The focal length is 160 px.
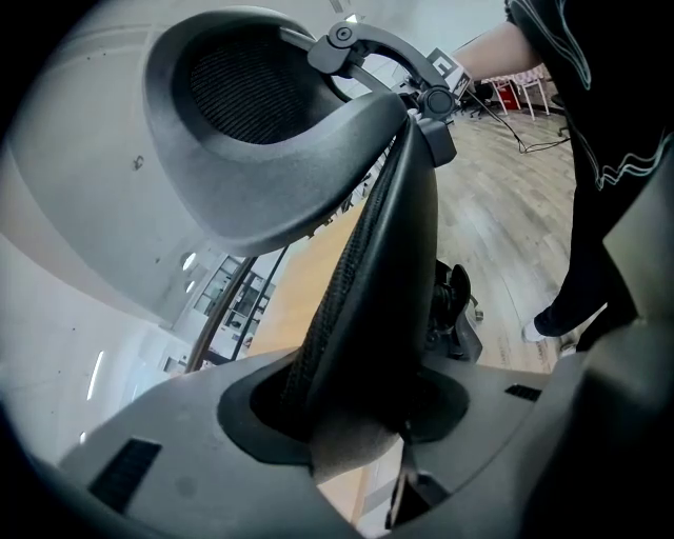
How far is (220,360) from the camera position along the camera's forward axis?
0.74 meters

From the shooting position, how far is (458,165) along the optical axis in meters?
1.53

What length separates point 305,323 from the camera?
0.54 meters
